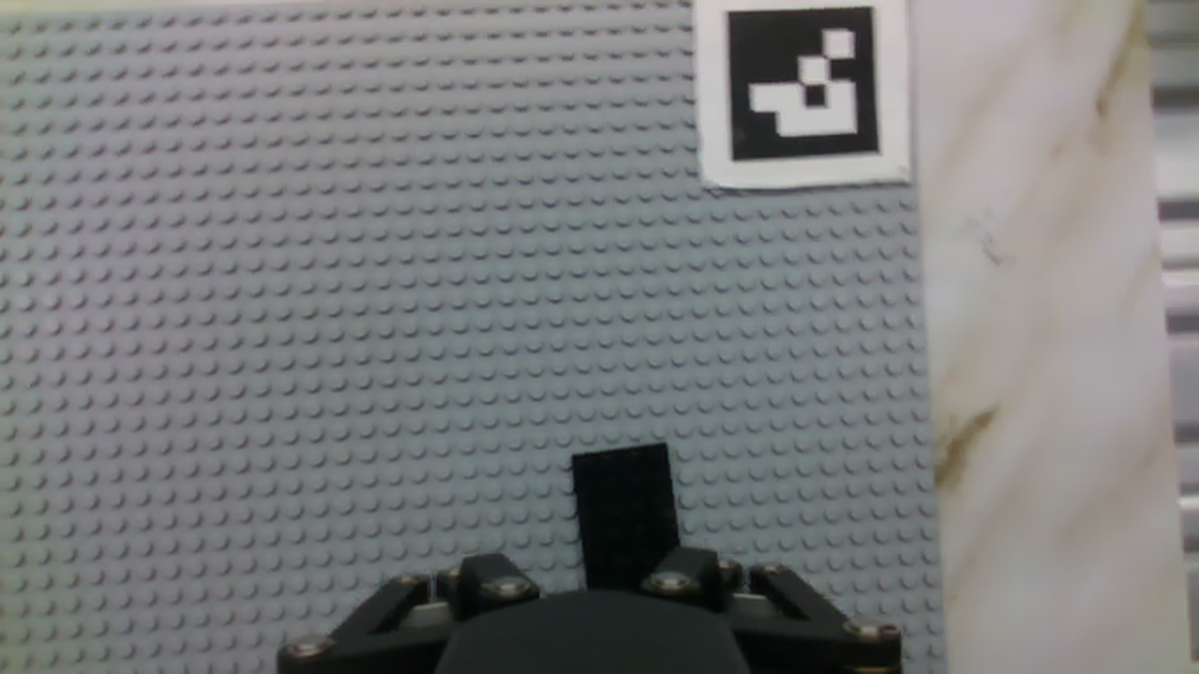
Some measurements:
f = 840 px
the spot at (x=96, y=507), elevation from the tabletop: 0.0cm
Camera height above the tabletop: 28.1cm
